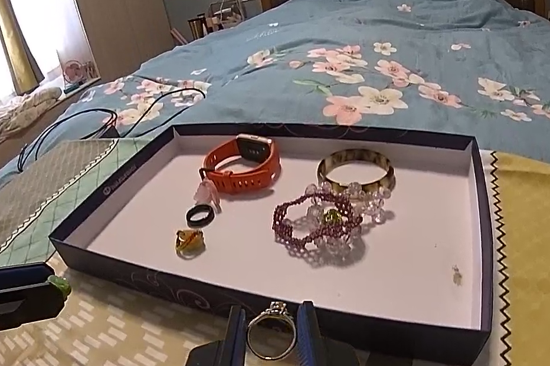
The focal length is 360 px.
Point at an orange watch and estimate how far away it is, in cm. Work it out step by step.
Position in the image: (261, 150)
Edges: (199, 171), (278, 156)
Size in the image = sqrt((278 - 199)^2 + (171 - 156)^2) = 80 px
Physical size ≈ 6.7 cm
Depth = focal length * physical size / size in the image = 360 * 6.7 / 80 = 30.1 cm
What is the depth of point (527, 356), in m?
0.14
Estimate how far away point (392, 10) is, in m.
1.25
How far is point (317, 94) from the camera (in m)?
0.56
